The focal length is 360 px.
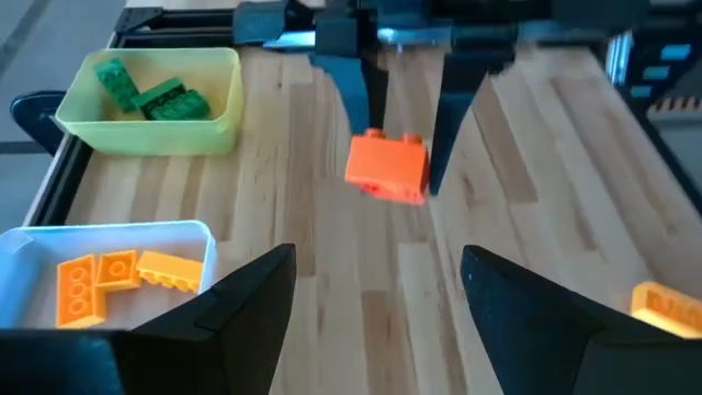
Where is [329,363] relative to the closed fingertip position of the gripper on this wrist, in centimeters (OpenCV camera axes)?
(-3.2, 12.8, 21.0)

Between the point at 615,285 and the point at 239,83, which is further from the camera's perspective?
the point at 239,83

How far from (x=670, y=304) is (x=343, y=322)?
0.31 m

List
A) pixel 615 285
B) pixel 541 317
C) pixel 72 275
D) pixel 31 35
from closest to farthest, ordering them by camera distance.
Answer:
pixel 541 317
pixel 72 275
pixel 615 285
pixel 31 35

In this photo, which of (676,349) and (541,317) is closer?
(676,349)

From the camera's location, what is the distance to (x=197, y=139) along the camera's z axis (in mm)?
406

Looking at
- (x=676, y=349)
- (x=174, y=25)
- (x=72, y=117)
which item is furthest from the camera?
(x=174, y=25)

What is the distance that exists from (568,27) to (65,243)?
0.42 metres

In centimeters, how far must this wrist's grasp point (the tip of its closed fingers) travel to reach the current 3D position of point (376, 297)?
25.4

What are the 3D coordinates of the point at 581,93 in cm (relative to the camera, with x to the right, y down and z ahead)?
(33.0, -15.5, 50.9)

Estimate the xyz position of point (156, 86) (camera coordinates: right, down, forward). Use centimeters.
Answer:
(-25.2, -14.7, 45.1)

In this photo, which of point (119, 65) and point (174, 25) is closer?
point (119, 65)

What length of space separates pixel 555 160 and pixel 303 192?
31.7cm

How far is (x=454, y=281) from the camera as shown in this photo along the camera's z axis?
361mm

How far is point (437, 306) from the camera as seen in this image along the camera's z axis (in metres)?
0.35

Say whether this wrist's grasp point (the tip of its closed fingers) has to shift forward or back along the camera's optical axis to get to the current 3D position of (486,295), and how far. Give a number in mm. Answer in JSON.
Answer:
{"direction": "back", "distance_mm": 18}

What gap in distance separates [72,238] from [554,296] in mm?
391

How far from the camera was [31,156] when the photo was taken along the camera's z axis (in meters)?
1.48

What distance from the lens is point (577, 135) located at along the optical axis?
0.47 m

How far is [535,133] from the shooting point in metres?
0.47

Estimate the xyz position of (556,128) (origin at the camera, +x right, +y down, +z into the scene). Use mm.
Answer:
(272, -96, 472)

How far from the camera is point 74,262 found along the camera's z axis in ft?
1.09

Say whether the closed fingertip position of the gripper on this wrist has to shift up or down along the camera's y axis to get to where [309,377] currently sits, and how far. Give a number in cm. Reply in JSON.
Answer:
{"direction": "down", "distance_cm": 13.7}

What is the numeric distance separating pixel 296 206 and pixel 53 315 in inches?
9.90

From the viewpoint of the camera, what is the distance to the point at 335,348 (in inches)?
12.85

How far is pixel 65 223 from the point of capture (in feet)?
1.26

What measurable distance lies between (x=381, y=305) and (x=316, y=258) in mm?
82
